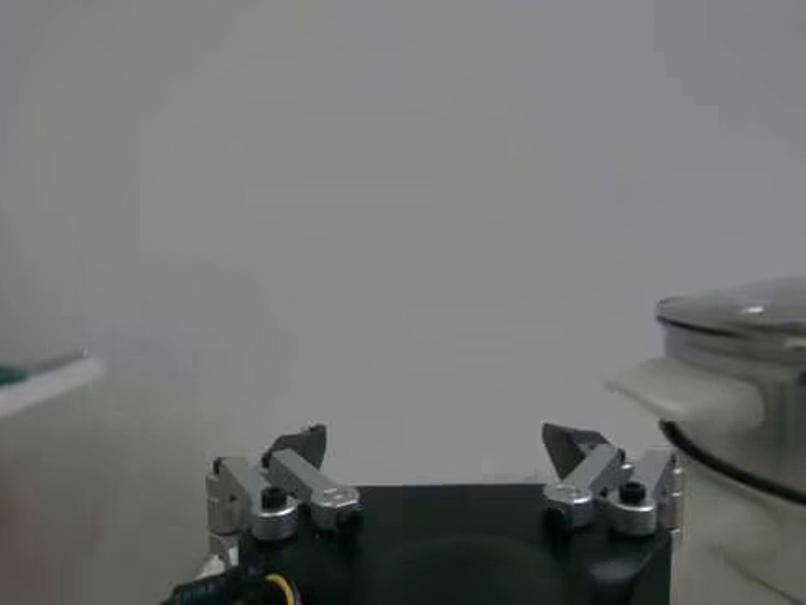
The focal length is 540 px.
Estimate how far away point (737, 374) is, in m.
0.264
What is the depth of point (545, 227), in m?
0.613
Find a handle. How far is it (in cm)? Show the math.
Pixel: (686, 393)
Opposite edges: (622, 373), (761, 419)
Size in the image = √((761 - 622)² + (419 - 373)²) = 146 px
Physical size ≈ 7.7 cm
Depth = focal length · physical size / size in the image = 540 · 7.7 / 146 = 28.5 cm
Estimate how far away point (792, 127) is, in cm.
59.2
